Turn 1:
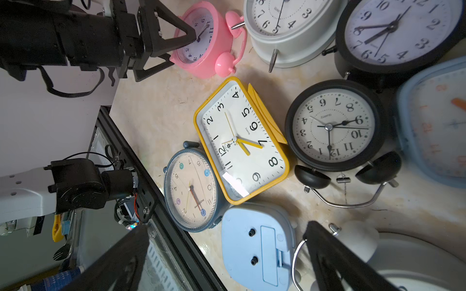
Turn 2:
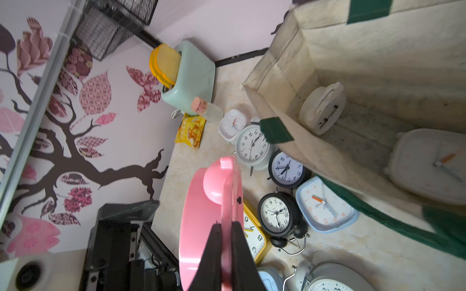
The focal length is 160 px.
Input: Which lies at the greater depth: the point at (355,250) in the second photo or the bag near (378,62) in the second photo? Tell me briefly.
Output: The point at (355,250) in the second photo is farther.
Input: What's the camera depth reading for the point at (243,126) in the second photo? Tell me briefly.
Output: Roughly 482 millimeters from the viewpoint.
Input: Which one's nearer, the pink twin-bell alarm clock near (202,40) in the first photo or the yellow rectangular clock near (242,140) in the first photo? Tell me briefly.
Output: The closer one is the yellow rectangular clock.
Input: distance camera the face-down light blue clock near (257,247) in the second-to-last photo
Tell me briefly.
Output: The face-down light blue clock near (257,247) in the second-to-last photo sits about 196 millimeters away.
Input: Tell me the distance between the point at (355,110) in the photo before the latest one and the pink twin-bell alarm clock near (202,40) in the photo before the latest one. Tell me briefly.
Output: 237 millimeters or so.
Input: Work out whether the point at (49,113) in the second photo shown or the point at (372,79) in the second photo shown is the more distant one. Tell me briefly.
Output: The point at (49,113) in the second photo shown is the more distant one.
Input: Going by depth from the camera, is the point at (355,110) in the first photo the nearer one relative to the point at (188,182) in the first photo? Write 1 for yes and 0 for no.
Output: 1
